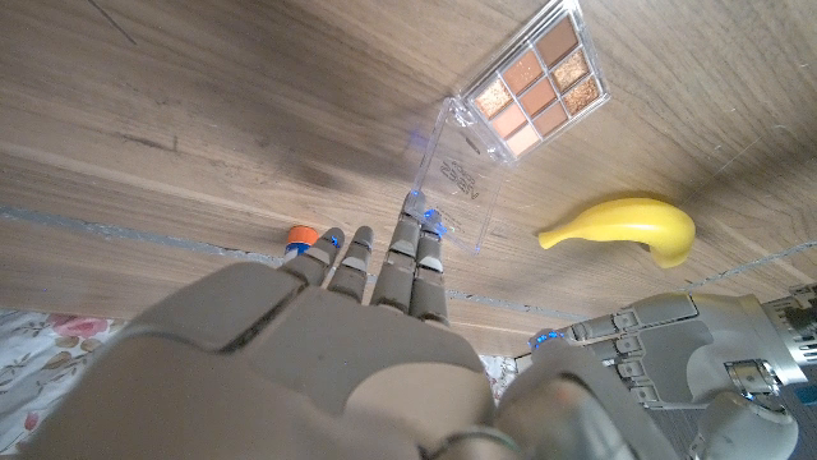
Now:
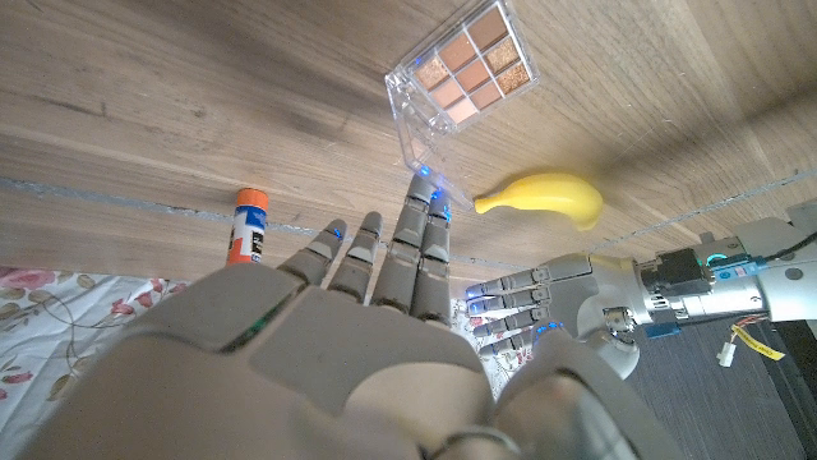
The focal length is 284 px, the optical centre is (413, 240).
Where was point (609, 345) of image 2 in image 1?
[748, 412]
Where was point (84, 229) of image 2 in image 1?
[141, 273]
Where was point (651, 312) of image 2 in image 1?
[803, 367]
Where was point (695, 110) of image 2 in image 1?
[815, 112]
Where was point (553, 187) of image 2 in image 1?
[637, 212]
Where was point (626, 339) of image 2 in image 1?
[770, 404]
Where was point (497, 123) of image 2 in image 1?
[572, 139]
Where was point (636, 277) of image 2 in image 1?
[769, 320]
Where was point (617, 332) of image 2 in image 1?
[752, 395]
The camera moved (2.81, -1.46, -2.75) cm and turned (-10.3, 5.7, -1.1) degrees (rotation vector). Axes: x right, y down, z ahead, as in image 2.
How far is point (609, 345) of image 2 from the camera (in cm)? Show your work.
Match in image 1: (748, 412)
Lens distortion: small, but non-square pixels can throw off triangulation
Depth by eye ≈ 27.2 cm
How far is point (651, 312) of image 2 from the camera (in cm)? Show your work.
Match in image 1: (803, 367)
Lens distortion: small, but non-square pixels can throw off triangulation
Depth by eye ≈ 26.1 cm
